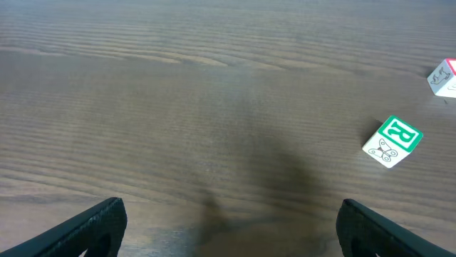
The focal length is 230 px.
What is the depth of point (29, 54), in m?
0.314
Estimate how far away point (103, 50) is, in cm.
31.8
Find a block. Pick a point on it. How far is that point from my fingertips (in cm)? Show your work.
Where the fingertips would meet: pixel (227, 211), depth ≈ 9.5 cm
Block: pixel (392, 143), depth ≈ 19.7 cm
Ahead = object depth - fingertip depth = 19.7 - 9.5 = 10.2 cm
Right of the fingertips ≈ 14.0 cm
Down from the fingertips ≈ -2.1 cm
Straight-line distance = √(ahead² + right² + down²) = √(10.2² + 14.0² + (-2.1)²) = 17.4 cm
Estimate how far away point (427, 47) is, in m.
0.316
